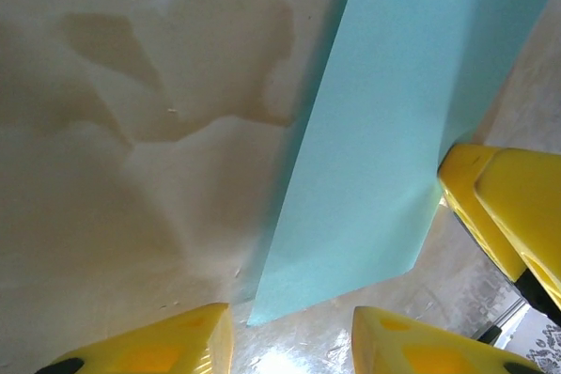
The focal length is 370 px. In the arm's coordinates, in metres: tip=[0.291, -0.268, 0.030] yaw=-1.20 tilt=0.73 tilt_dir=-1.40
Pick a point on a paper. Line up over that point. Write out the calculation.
Paper: pixel (432, 32)
Spot straight below the gripper: (257, 288)
Error right in the image: about 0.061 m
Error up in the image: about 0.061 m
Image right, in the arm's axes = (cos(yaw), sin(yaw)) = (cos(-1.20), sin(-1.20)) = (0.362, -0.932)
Image up, in the arm's axes = (-sin(yaw), cos(yaw)) = (0.932, 0.362)
Move = error right * image right + error up * image up = 0.061 * (0.362, -0.932) + 0.061 * (0.932, 0.362) = (0.079, -0.035) m
Goal = tip + move = (0.291, -0.268) + (0.079, -0.035) = (0.370, -0.303) m
Distance to move = sqrt(0.079^2 + (-0.035)^2) = 0.086 m
Lined up before moving (within 0.02 m)? 0.086 >= 0.02, so no
